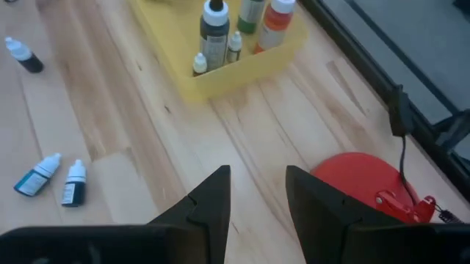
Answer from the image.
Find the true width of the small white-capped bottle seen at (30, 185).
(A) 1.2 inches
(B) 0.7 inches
B
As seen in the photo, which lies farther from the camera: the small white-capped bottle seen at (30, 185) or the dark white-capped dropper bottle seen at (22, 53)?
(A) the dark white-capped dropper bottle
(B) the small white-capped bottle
A
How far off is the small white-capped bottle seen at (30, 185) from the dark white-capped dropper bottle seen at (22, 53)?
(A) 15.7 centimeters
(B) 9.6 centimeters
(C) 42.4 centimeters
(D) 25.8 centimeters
A
